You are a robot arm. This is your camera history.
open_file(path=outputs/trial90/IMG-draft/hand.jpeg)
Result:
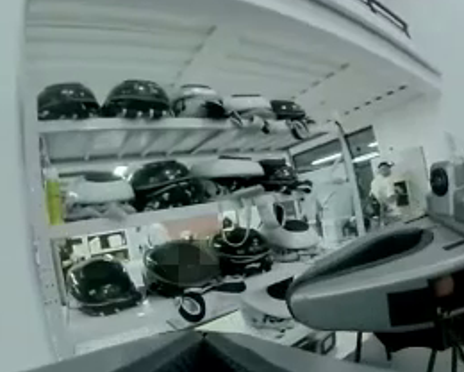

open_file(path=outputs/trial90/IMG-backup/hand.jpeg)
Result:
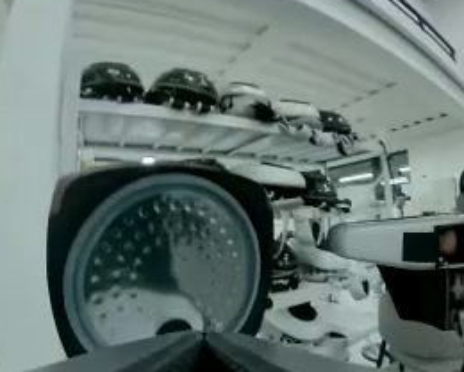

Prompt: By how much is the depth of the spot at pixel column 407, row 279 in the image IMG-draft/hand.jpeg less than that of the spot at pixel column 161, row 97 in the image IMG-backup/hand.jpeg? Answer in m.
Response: 0.96

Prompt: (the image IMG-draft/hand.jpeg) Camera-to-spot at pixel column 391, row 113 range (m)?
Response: 4.52

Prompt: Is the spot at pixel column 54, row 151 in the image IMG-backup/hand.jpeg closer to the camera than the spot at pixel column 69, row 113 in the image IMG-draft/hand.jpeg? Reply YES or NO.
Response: YES.

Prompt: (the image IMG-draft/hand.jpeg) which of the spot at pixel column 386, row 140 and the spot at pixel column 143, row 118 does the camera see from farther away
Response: spot at pixel column 386, row 140

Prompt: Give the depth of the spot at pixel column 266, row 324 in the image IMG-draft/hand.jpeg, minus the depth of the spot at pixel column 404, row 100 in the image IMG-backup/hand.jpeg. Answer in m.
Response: -1.91

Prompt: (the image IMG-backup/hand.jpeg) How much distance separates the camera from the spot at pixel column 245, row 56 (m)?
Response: 2.34

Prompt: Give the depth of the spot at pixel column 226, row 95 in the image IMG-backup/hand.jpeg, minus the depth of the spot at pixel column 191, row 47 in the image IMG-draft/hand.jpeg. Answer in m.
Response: -0.95

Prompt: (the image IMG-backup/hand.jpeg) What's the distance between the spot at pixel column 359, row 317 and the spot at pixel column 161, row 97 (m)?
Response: 1.81

